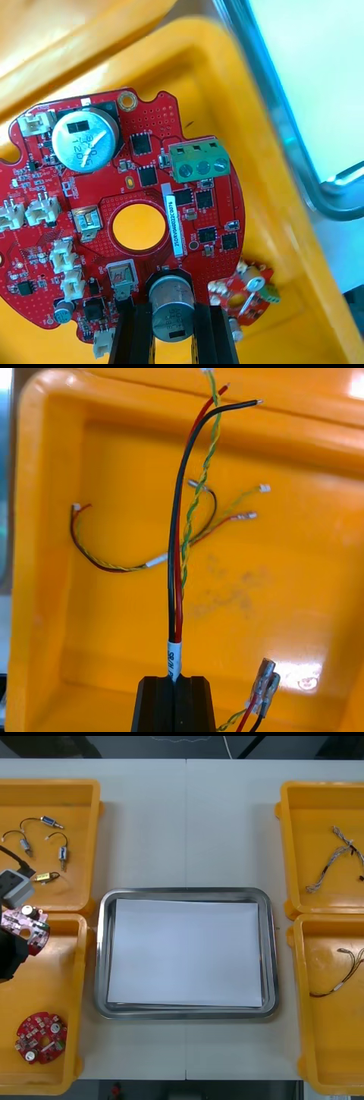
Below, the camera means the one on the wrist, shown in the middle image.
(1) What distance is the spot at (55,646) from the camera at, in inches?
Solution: 12 in
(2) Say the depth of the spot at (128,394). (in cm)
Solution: 18 cm
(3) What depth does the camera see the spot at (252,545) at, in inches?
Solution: 11 in
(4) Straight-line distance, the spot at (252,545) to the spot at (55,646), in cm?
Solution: 21 cm
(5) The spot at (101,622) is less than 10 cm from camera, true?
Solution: no
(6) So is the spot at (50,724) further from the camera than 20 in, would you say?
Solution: no
